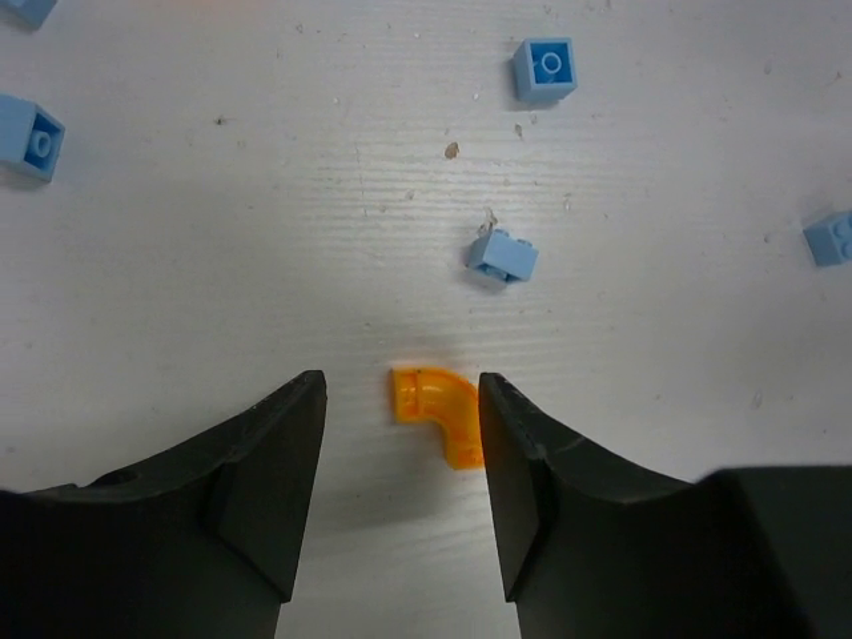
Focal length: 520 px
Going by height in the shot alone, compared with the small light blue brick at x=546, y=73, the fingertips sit lower.
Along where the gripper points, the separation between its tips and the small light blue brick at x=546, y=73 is 3.3 inches.
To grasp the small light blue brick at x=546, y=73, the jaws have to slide right.
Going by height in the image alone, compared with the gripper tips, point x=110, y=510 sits lower.
